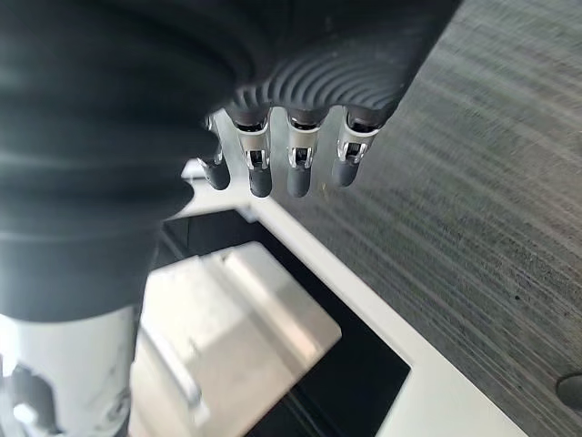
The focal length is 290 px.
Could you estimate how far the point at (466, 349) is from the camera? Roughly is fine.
In camera coordinates, the point at (466, 349) has a depth of 25 inches.
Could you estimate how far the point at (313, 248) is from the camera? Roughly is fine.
In camera coordinates, the point at (313, 248) has a depth of 29 inches.
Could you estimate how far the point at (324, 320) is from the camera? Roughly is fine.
In camera coordinates, the point at (324, 320) has a depth of 22 inches.
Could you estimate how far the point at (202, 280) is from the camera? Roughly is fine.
In camera coordinates, the point at (202, 280) has a depth of 20 inches.
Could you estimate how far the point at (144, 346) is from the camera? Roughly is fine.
In camera coordinates, the point at (144, 346) has a depth of 16 inches.
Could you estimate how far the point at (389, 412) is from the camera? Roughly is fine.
In camera coordinates, the point at (389, 412) has a depth of 19 inches.
